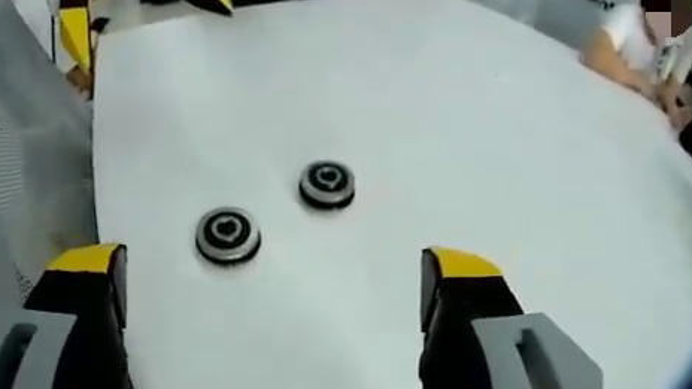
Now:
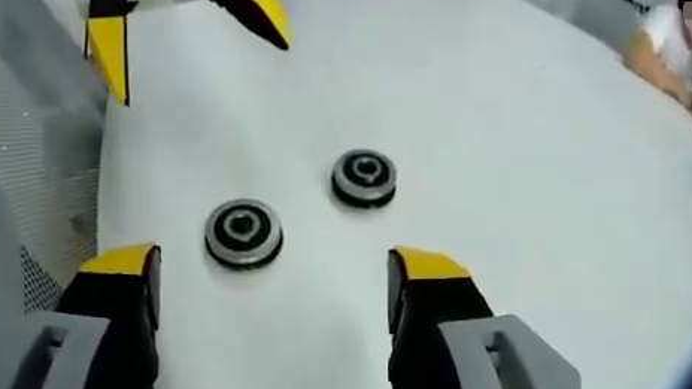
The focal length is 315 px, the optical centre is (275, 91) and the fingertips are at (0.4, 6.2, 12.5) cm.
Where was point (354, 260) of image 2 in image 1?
[322, 256]
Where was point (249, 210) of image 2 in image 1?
[232, 216]
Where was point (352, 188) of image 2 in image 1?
[317, 193]
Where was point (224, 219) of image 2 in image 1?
[211, 224]
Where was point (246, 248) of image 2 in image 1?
[231, 246]
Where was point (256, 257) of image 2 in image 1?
[240, 254]
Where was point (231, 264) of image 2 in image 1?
[219, 261]
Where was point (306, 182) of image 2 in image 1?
[276, 189]
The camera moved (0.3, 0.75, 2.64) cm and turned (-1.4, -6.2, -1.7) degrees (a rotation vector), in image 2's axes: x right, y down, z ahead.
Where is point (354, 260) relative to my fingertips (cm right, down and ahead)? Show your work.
Match in image 1: (322, 256)
Lens distortion: too large to triangulate
Depth by eye ≈ 15.8 cm
Right of the camera ≈ 4.5 cm
Down from the camera ≈ 9.7 cm
Offset = (right, down, depth) - fingertips = (4.5, 9.7, 15.8) - (0.4, 6.2, 12.5) = (4.1, 3.5, 3.3) cm
Between the fingers? no
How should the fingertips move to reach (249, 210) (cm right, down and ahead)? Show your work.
Match in image 1: (232, 216)
Lens distortion: too large to triangulate
Depth by eye ≈ 17.1 cm
Right of the camera ≈ -1.4 cm
Down from the camera ≈ 6.9 cm
Offset = (right, down, depth) - fingertips = (-1.4, 6.9, 17.1) - (0.4, 6.2, 12.5) = (-1.8, 0.7, 4.6) cm
Between the fingers? no
